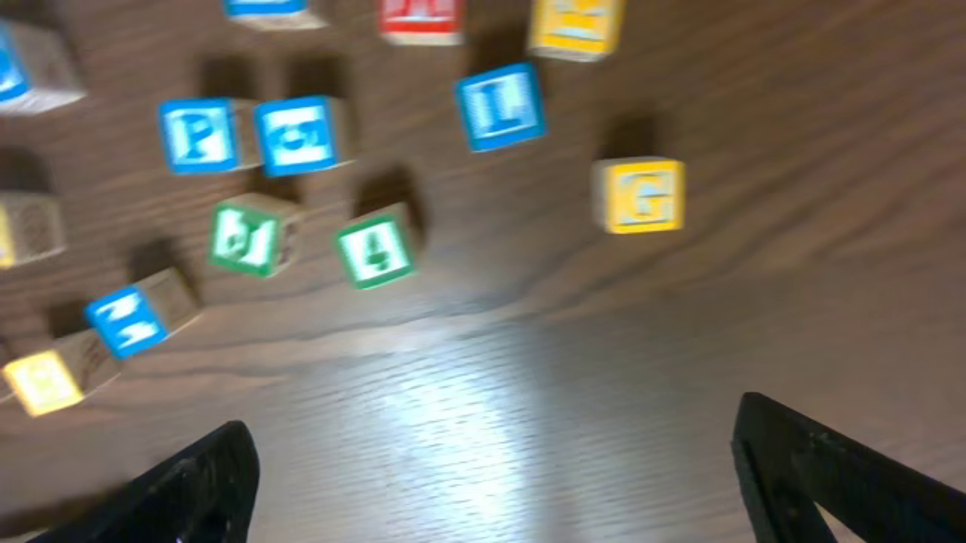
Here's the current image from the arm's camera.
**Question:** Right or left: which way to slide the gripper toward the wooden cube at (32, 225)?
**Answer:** left

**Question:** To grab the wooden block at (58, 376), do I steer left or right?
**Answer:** left

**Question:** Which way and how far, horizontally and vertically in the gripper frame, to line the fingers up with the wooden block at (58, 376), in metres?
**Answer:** left by 0.214m, then down by 0.080m

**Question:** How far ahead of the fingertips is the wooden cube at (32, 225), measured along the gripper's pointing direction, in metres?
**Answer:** 0.151m

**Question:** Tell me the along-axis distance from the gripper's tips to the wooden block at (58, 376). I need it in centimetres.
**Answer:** 12.7cm

